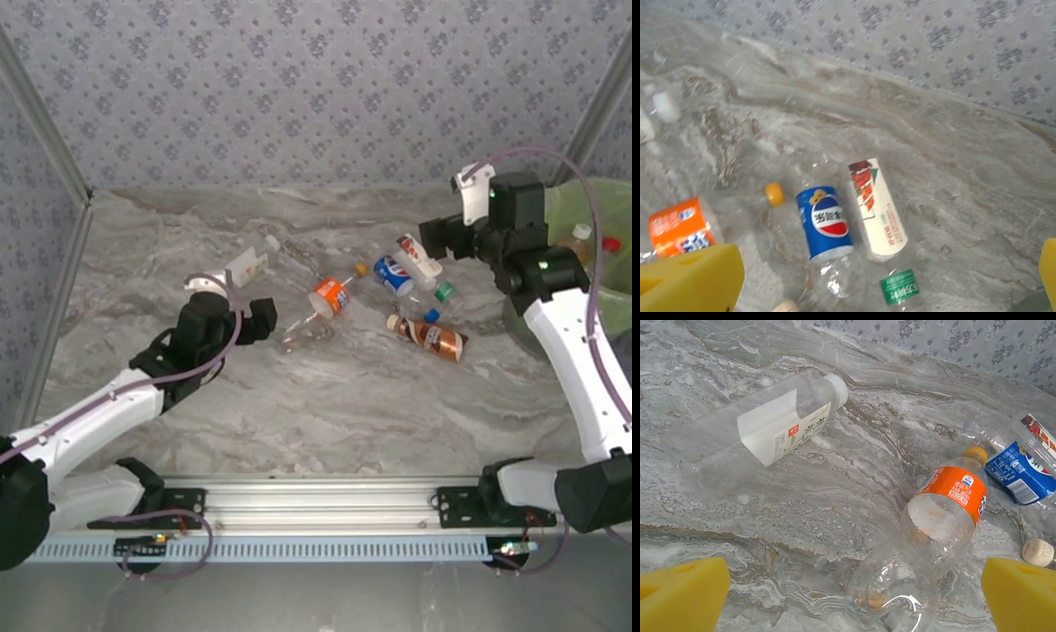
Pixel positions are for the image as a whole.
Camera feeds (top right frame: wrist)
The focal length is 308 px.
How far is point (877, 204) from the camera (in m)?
0.363
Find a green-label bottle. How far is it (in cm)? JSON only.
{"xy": [900, 290], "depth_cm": 33.3}
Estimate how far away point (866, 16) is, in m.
0.496
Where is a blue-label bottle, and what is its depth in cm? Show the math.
Position in the image: (824, 221)
Edge pixels: (816, 186), (833, 258)
Span in pixels = √((833 - 816)² + (258 - 186)²) = 74 px
Real span ≈ 8.4 cm
Distance from the camera = focal length × real span / span in pixels = 308 × 8.4 / 74 = 35.0 cm
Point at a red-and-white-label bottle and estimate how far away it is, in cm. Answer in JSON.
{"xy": [877, 206], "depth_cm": 36.1}
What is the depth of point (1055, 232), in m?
0.446
